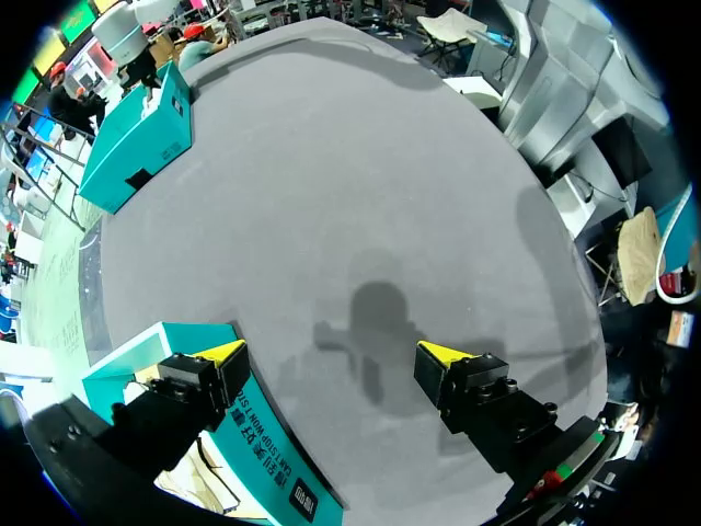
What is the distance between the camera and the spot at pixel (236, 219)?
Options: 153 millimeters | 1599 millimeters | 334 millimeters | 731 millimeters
334 millimeters
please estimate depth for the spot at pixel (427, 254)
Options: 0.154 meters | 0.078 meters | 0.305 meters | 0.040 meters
0.305 meters
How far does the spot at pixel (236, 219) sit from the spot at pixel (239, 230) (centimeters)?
2.1 centimeters
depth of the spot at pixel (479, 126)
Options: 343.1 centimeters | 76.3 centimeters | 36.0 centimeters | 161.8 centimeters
36.0 centimeters
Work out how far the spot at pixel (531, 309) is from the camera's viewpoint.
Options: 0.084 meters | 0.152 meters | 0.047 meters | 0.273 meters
0.273 meters
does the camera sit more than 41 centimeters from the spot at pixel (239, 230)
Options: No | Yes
No
